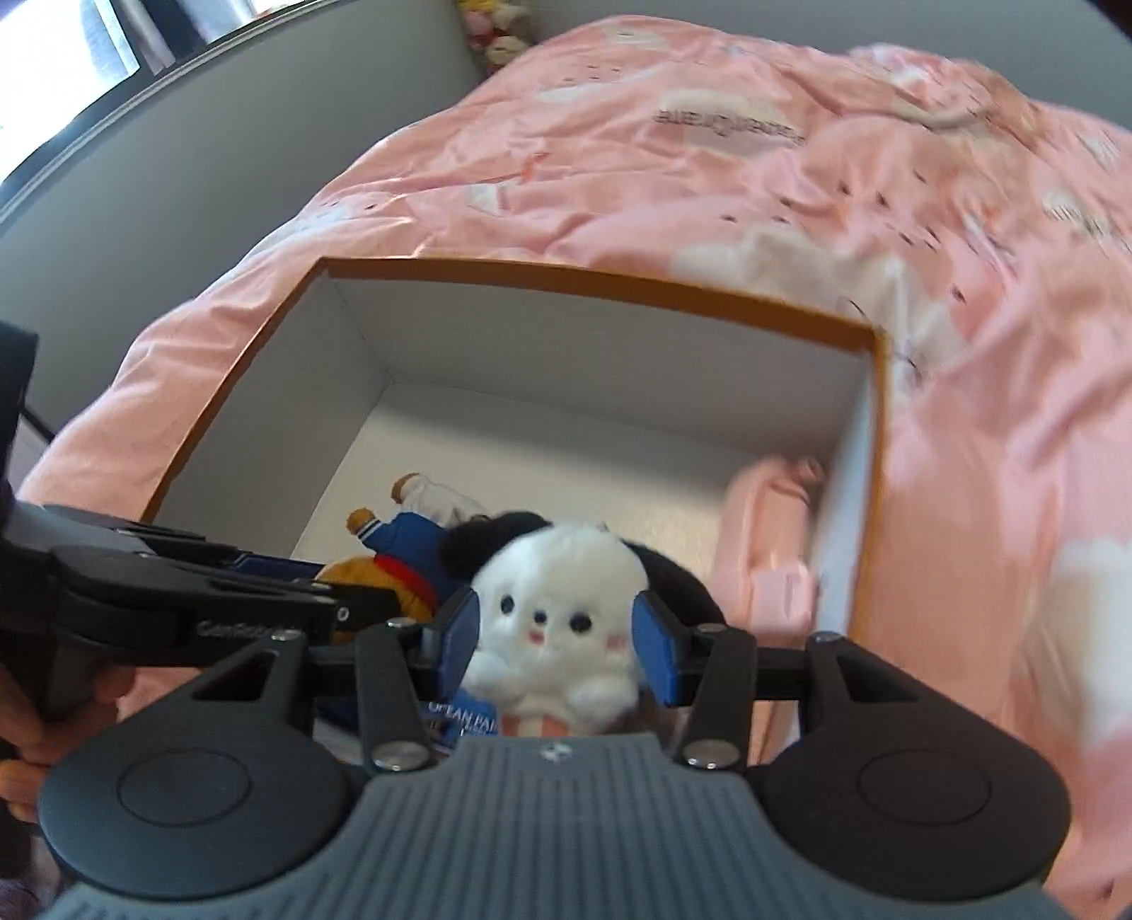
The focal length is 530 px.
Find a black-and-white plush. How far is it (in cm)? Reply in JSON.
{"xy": [556, 589], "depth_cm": 18.0}
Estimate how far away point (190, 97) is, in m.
0.901
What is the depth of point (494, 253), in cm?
37.4
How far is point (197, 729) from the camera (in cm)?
5.0
